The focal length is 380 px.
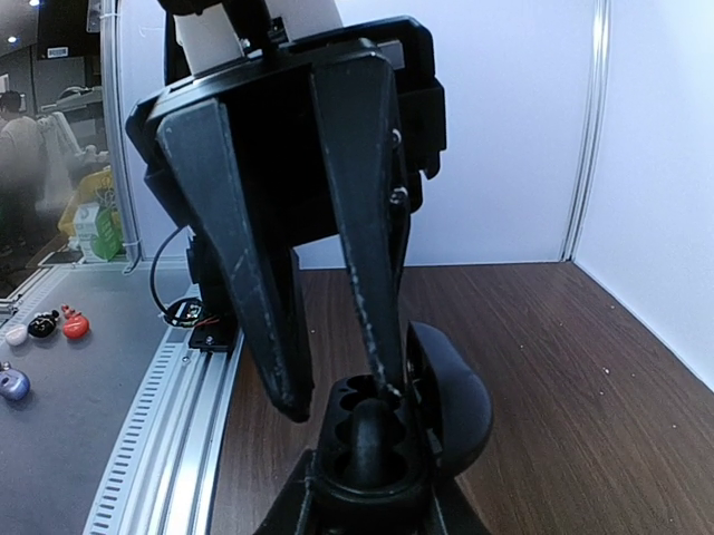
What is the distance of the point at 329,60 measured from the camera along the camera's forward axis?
84 millimetres

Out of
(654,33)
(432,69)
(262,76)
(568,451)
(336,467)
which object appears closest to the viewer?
(336,467)

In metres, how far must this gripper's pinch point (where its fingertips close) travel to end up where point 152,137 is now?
0.111

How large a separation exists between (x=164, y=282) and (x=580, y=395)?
0.734 m

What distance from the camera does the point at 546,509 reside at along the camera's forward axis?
29.0cm

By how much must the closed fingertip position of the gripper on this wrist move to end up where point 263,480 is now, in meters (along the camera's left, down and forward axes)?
(0.100, 0.161, 0.235)

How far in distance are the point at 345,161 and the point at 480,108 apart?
28.39 inches

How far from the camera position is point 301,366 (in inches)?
3.14

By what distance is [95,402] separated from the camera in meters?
0.381

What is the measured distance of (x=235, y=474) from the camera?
1.081 ft

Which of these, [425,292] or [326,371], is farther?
[425,292]

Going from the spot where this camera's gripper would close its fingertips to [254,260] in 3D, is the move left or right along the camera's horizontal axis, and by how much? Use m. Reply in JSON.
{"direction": "left", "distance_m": 0.023}

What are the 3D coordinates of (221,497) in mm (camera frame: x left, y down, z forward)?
(137, 226, 302)

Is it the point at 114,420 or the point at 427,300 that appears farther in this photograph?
the point at 427,300

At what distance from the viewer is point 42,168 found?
38.64 inches

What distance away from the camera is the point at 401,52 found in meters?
0.105

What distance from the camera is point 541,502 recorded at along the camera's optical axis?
0.979 feet

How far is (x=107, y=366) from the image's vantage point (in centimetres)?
44.5

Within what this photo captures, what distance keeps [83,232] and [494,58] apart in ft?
3.138

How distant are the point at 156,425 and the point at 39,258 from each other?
2.400ft

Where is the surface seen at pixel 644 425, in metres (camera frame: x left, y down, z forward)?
(-0.369, 0.209, 0.368)

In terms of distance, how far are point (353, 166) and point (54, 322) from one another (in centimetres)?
69.2

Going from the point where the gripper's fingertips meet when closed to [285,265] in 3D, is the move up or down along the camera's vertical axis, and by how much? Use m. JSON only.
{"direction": "up", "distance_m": 0.054}

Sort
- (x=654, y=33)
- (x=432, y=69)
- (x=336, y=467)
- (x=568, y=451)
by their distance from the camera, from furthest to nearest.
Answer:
(x=654, y=33), (x=568, y=451), (x=432, y=69), (x=336, y=467)

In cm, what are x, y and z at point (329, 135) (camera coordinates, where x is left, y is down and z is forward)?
(0.7, -2.8, 7.8)

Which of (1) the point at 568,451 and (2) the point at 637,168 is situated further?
(2) the point at 637,168

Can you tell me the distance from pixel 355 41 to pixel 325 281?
0.615m
